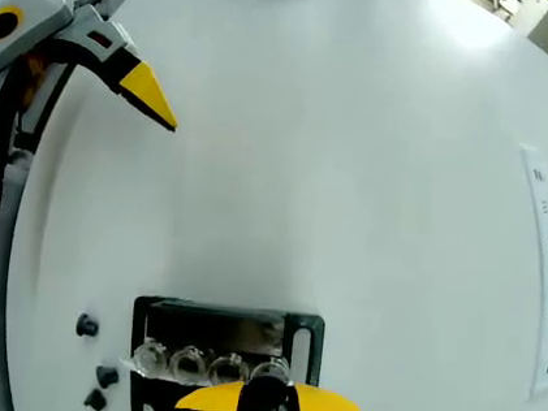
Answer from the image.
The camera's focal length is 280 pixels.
1. Pixel (454, 76) vs pixel (74, 372), which is nearer the lens?
pixel (74, 372)
2. Tell me the distance between the camera and pixel (60, 176). I need it in cm.
~21.4 centimetres
3. How far from the camera would you say pixel (313, 299) is, in cm?
~18.2 centimetres
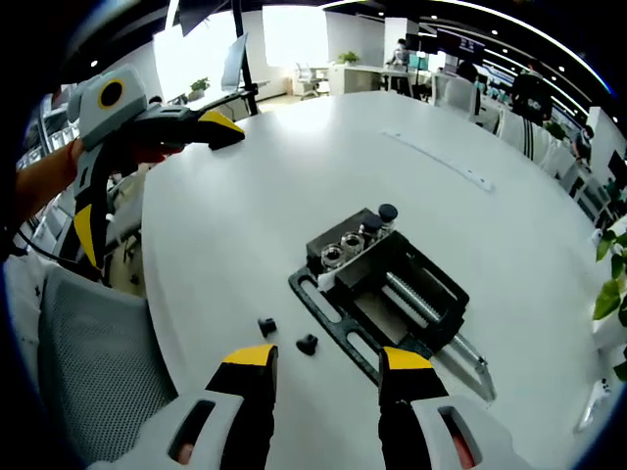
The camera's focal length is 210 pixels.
4. Pixel (267, 159) vs pixel (359, 256), which is nearer the lens?
pixel (359, 256)
5. Tell me the distance between the camera and pixel (174, 362). I need it in cm.
~15.8 centimetres
6. How far from the camera would you say pixel (359, 82) is, in cm?
~289.0 centimetres
